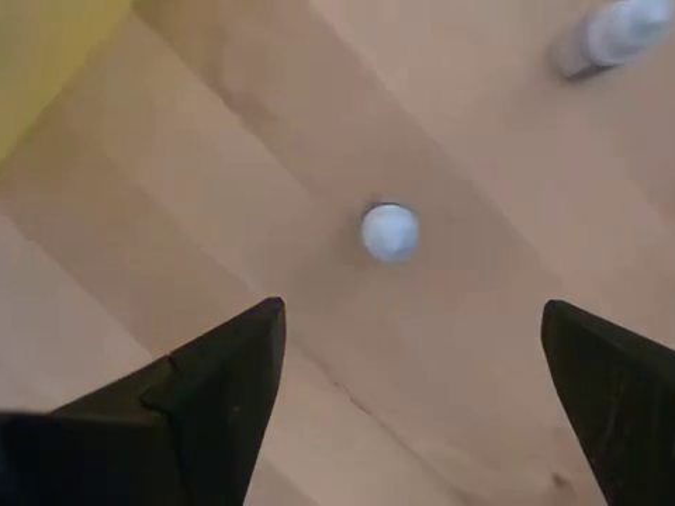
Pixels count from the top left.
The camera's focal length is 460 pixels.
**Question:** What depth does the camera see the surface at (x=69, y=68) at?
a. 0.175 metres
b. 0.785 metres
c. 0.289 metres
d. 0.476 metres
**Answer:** a

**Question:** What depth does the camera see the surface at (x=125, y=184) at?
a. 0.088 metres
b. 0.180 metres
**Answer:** b

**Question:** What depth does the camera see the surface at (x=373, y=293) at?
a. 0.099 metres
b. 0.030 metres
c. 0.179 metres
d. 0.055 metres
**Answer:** c

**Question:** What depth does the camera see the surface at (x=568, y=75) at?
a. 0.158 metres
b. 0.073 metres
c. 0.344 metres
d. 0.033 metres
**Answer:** a

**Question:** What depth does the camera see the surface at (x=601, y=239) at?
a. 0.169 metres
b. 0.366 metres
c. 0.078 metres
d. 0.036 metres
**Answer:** a

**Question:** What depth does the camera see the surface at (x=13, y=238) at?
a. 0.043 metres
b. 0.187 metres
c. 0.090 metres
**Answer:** b

